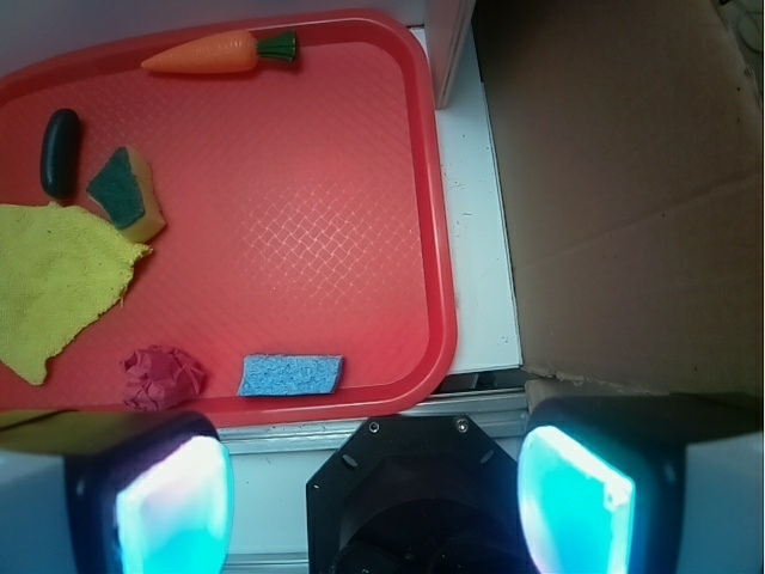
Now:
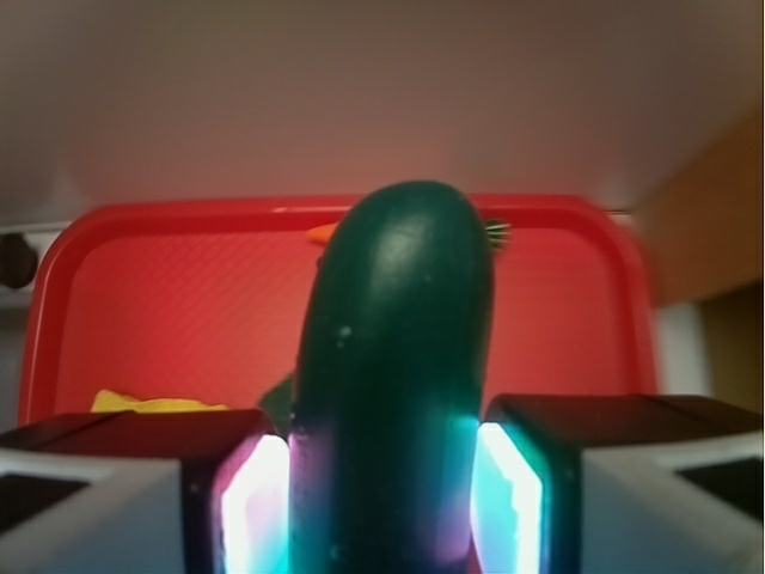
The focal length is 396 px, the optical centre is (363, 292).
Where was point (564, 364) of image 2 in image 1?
[361, 157]
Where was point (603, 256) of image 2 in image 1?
[398, 63]
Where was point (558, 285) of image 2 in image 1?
[359, 91]
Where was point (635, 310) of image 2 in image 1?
[420, 103]
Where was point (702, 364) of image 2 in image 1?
[490, 152]
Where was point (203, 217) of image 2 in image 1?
[60, 61]
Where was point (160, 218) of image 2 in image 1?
[29, 68]
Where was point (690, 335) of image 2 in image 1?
[479, 128]
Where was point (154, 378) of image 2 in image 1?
[26, 196]
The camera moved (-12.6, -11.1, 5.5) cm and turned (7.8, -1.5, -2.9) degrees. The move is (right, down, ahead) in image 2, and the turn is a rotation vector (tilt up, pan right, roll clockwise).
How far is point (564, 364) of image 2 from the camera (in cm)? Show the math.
Same point in image 1: (361, 157)
Lens distortion: small
With the camera's turn undone = (361, 157) rotated by (-7.8, 1.5, 2.9) degrees = (377, 215)
Shift in x = 377 − 564 = -187 px
Pixels from centre = 377 − 363 = 14 px
Depth = (focal length × move right − pixels from centre × move ahead) / shift = (396 × (-12.6) − 14 × 5.5) / (-187) = (-4989.6 − 77) / (-187) = -5066.6 / (-187) = 27.1 cm
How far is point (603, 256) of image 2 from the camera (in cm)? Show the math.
Same point in image 1: (398, 63)
Lens distortion: small
With the camera's turn undone = (398, 63) rotated by (-7.8, 1.5, 2.9) degrees = (415, 132)
Shift in x = 415 − 603 = -188 px
Pixels from centre = 415 − 363 = 52 px
Depth = (focal length × move right − pixels from centre × move ahead) / shift = (396 × (-12.6) − 52 × 5.5) / (-188) = (-4989.6 − 286) / (-188) = -5275.6 / (-188) = 28.1 cm
